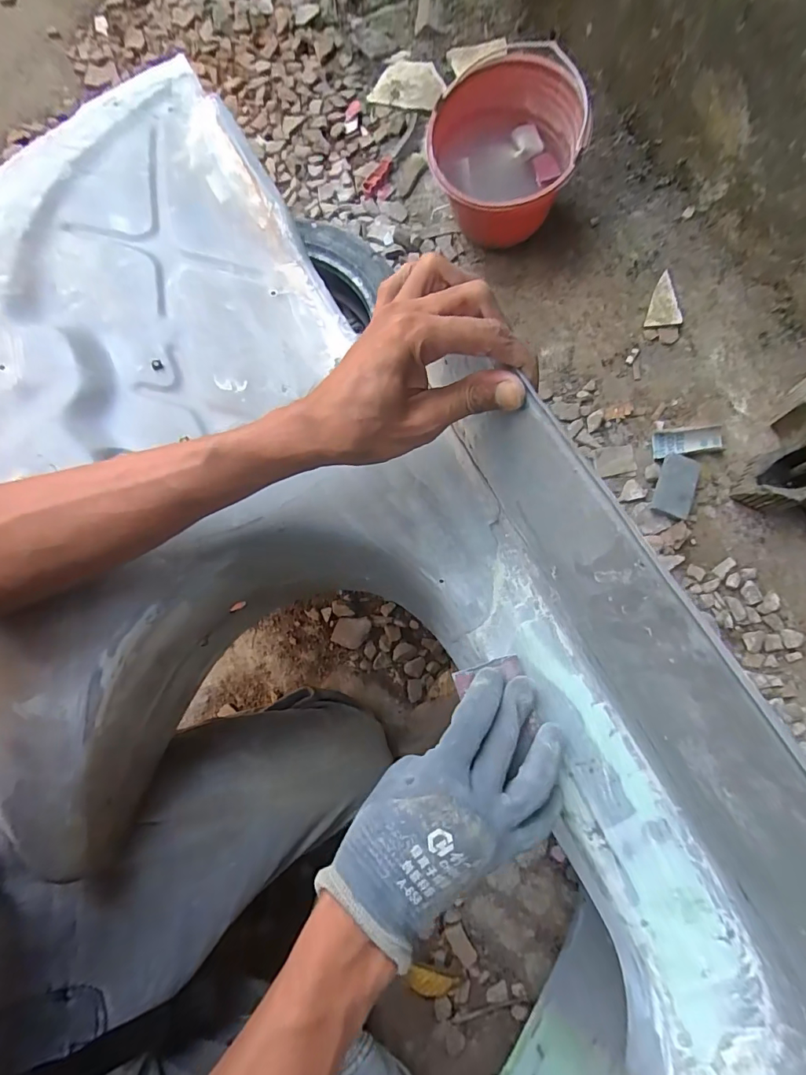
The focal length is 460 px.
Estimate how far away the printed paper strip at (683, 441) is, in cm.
76.9
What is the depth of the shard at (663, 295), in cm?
81.1
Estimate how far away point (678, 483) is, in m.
0.74
